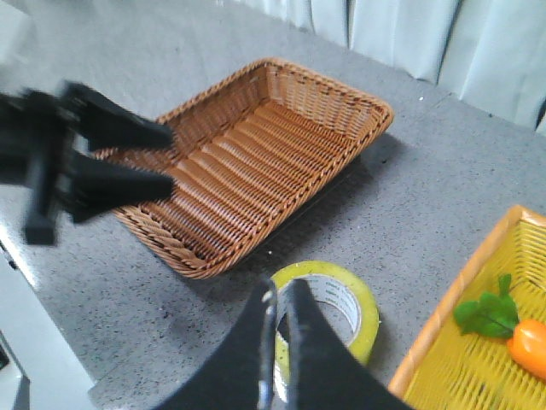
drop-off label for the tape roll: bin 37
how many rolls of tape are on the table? There is one roll of tape.
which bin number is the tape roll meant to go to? The tape roll goes to bin 37.
Give me the range from the camera to the spot at pixel (149, 321). (Unit: cm) The depth is 42.8 centimeters.
Would you say the spot at pixel (2, 134) or the spot at pixel (284, 49) is farther from the camera? The spot at pixel (284, 49) is the more distant one.
Would you say the tape at (363, 312) sits under 20 centimeters away from the camera? Return a boolean. false
How far does the camera sit from the spot at pixel (72, 288), in cm? It's roughly 46.1 centimeters from the lens.
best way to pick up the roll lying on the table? pinch the ring wall from above
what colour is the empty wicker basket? reddish brown
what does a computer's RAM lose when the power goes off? It loses the data it was holding, since ordinary RAM is volatile.
